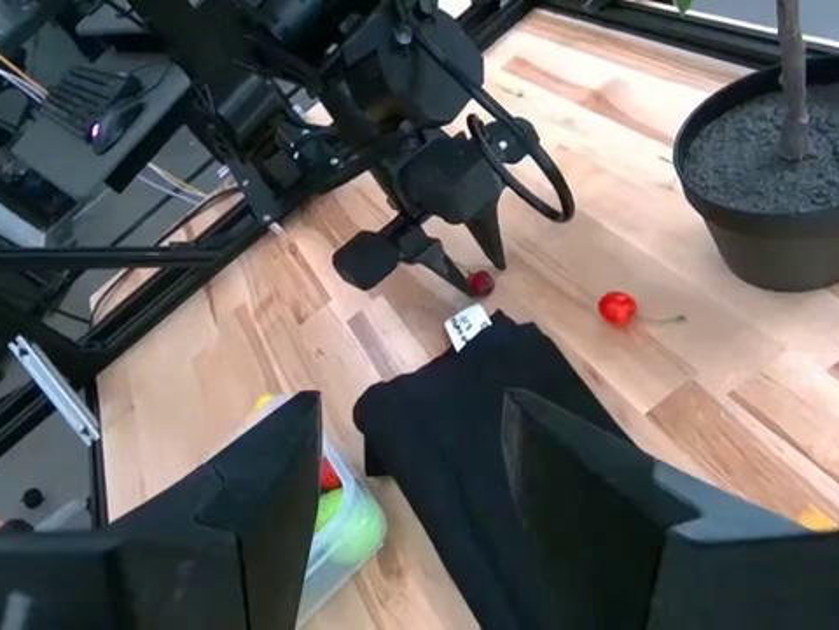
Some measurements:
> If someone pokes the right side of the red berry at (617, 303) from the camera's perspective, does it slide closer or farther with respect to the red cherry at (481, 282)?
Closer.
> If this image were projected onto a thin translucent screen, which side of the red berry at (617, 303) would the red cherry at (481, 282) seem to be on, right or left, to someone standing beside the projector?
Left.
